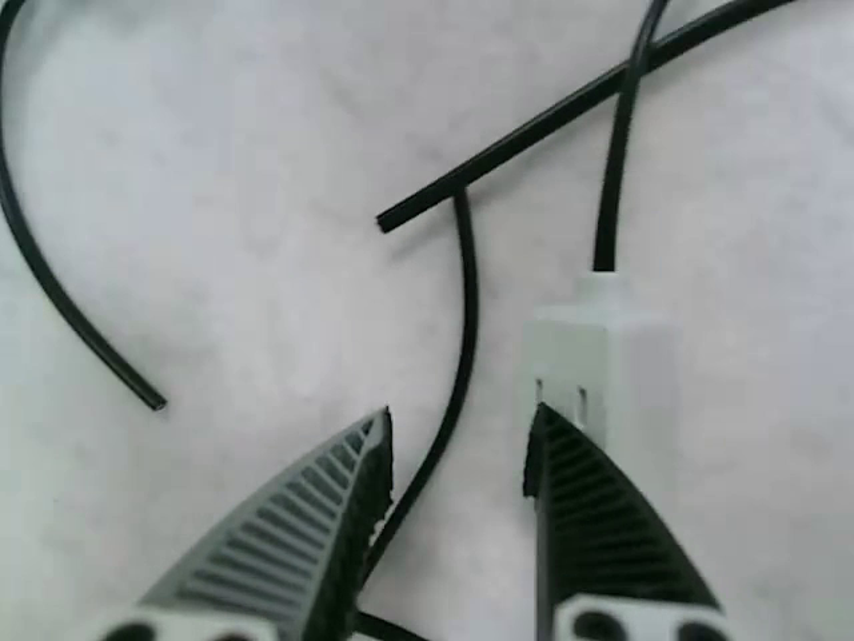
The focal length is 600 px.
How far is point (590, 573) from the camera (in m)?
0.086
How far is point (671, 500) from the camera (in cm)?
14.0
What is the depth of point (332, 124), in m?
0.146
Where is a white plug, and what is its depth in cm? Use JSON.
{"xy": [597, 353], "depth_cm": 12.6}
